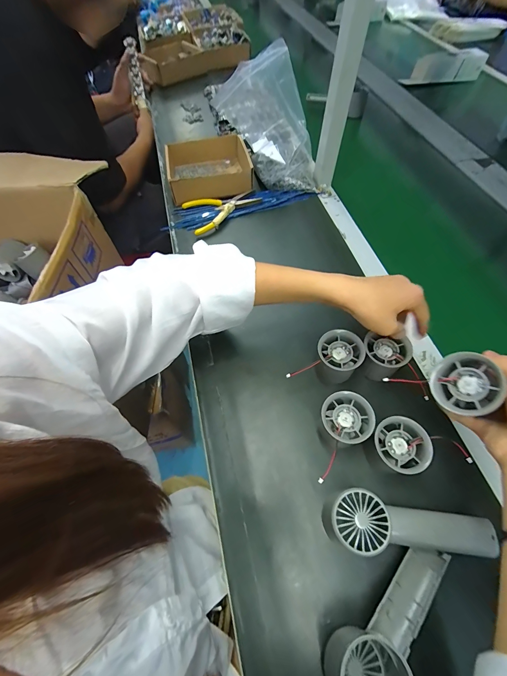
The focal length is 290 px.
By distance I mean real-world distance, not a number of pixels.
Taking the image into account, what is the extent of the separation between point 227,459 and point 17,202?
520 millimetres

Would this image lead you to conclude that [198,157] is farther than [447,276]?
No

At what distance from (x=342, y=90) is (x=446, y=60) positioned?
637 mm

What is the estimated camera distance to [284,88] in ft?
1.57

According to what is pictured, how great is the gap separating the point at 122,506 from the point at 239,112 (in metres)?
0.84

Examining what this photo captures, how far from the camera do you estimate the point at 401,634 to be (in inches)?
10.01

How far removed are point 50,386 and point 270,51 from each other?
54.9 cm

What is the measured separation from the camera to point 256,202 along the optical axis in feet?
1.88

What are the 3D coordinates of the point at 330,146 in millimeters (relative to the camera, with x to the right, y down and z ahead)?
(143, -356, 545)

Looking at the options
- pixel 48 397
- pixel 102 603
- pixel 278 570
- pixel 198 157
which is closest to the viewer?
pixel 102 603

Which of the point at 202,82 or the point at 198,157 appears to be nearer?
the point at 198,157

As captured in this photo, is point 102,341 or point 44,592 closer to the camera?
point 44,592

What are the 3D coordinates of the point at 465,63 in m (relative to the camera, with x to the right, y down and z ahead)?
(0.601, -0.778, 0.834)

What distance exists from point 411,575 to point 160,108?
3.602 ft

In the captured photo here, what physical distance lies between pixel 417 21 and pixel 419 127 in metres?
0.83

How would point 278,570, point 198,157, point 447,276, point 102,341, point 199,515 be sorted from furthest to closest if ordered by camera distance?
point 447,276 → point 198,157 → point 199,515 → point 278,570 → point 102,341

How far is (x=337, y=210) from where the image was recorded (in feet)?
1.89

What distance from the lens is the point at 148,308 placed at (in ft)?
0.97

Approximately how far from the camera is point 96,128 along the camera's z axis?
0.95 meters

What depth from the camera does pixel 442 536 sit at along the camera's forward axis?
0.28m

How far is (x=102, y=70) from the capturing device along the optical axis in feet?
4.24

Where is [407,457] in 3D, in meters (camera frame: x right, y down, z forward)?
(0.160, 0.124, 0.306)

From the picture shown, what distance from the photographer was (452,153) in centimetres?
70.6
